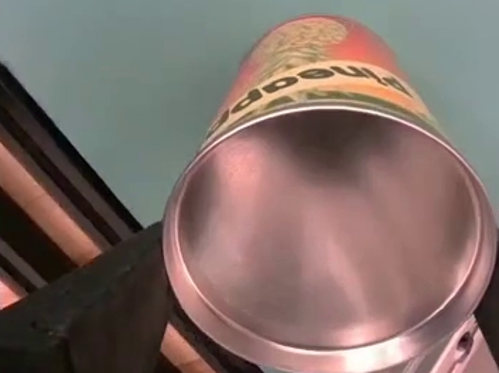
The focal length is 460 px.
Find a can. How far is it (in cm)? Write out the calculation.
Pixel: (332, 228)
Opposite edges: (182, 304), (439, 130)
Size in pixels = sqrt((439 - 182)^2 + (304 - 130)^2) = 310 px
Actual size: about 6.2 cm
Depth = focal length * actual size / size in pixels = 460 * 6.2 / 310 = 9.2 cm
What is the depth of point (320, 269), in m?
0.10
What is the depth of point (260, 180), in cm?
9.7
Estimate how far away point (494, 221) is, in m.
0.09
